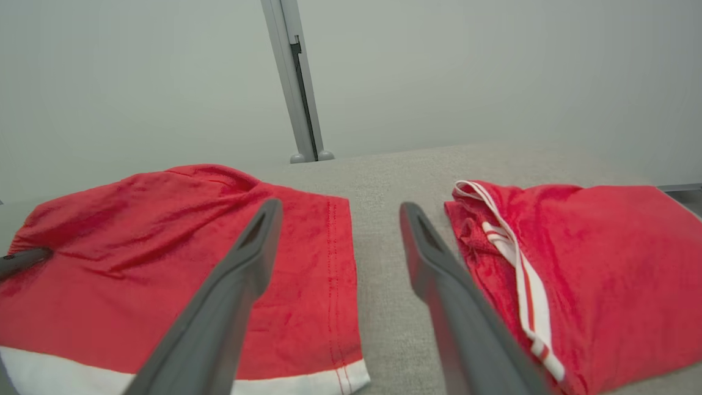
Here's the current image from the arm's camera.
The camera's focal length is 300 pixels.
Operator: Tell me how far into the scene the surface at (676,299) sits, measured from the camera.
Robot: 17.5 cm
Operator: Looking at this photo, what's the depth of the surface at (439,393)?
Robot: 17.0 cm
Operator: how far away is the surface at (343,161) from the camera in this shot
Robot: 42.6 cm
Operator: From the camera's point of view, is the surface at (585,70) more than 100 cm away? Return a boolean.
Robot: False
